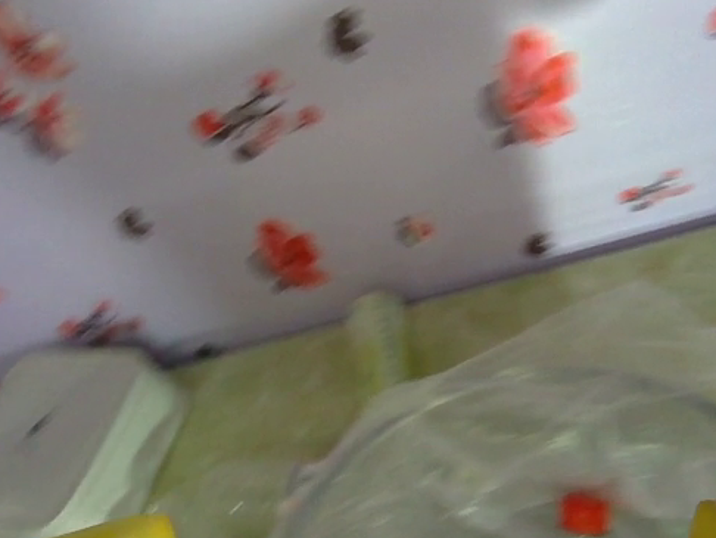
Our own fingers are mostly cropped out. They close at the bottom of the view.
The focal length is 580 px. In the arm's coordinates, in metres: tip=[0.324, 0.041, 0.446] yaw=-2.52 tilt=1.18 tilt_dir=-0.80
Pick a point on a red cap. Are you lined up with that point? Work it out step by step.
Red cap: at (584, 513)
Going straight down, the gripper lands: below the image
Offset right in the image: about 0.003 m
Offset up in the image: about 0.100 m
Image right, in the arm's axes = (cos(yaw), sin(yaw)) = (cos(-2.52), sin(-2.52)) = (-0.813, -0.582)
Image up, in the arm's axes = (-sin(yaw), cos(yaw)) = (0.582, -0.813)
Move = offset right * image right + offset up * image up = 0.003 * (-0.813, -0.582) + 0.100 * (0.582, -0.813) = (0.056, -0.083) m
New position = tip + move = (0.324, 0.041) + (0.056, -0.083) = (0.380, -0.042) m
Distance to move = sqrt(0.056^2 + (-0.083)^2) = 0.100 m
Lined up (within 0.02 m)? 0.100 >= 0.02, so no
